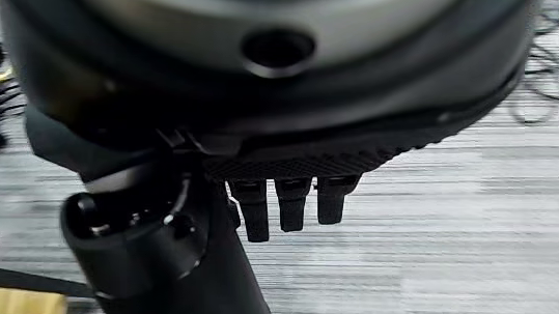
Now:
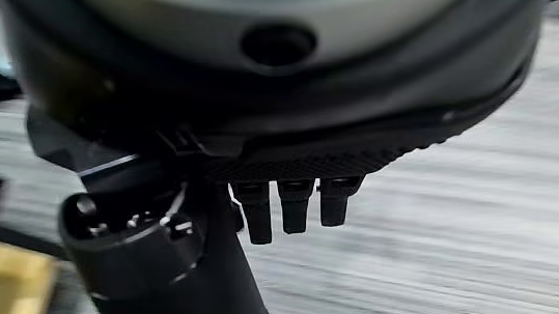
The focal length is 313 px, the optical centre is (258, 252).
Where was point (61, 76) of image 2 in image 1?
on the gripper
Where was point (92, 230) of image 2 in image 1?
on the gripper
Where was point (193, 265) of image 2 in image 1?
on the gripper
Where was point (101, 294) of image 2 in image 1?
on the gripper
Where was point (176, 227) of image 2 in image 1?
on the gripper
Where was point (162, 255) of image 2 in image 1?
on the gripper
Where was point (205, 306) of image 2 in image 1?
on the gripper
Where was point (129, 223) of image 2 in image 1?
on the gripper
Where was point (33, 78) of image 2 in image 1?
on the gripper
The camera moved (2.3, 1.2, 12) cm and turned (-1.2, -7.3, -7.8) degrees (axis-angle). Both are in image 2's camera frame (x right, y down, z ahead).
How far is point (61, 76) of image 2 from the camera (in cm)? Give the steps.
Same point in image 1: it moves with the camera, so can't triangulate
Depth ≈ 4.6 cm
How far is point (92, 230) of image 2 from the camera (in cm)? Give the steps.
Same point in image 1: it moves with the camera, so can't triangulate
Depth ≈ 6.0 cm
